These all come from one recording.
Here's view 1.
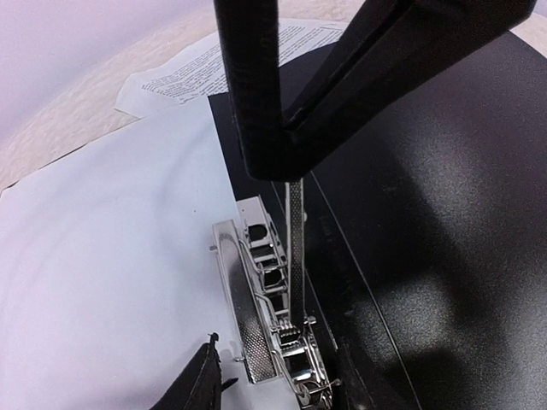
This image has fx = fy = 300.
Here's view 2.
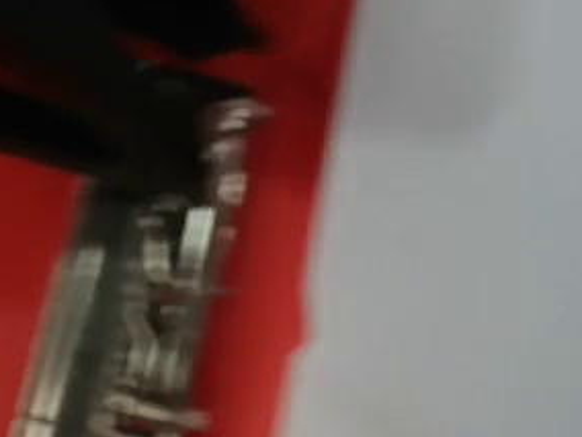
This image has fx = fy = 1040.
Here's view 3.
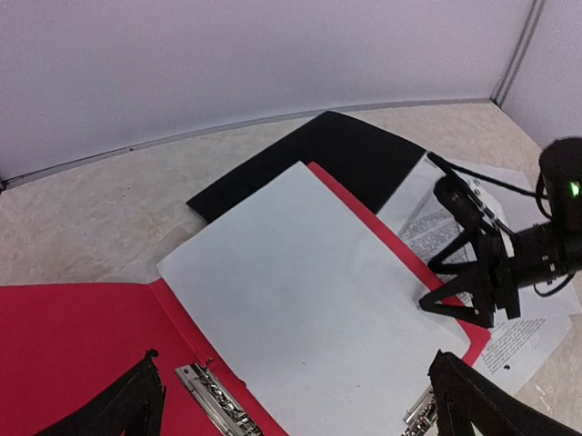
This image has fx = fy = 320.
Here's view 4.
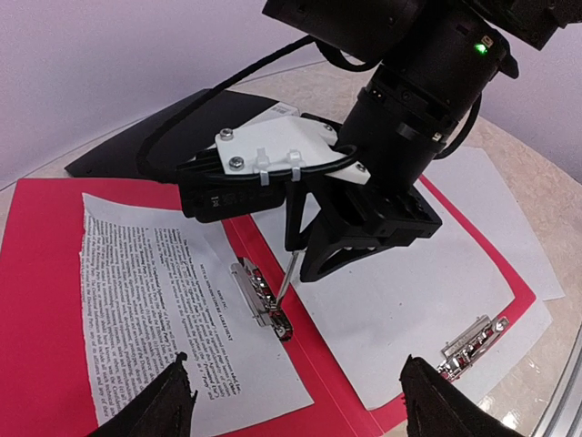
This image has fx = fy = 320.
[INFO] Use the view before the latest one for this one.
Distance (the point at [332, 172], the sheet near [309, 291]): 18.8cm
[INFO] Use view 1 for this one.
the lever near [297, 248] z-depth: 9.5cm
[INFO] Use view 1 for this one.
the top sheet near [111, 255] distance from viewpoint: 14.3cm
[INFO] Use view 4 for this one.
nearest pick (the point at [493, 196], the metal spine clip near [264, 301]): The metal spine clip near [264, 301]
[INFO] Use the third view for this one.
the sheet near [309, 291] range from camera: 31.7cm
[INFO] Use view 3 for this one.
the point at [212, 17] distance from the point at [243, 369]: 45.5cm
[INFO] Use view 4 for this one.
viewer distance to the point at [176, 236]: 28.1cm
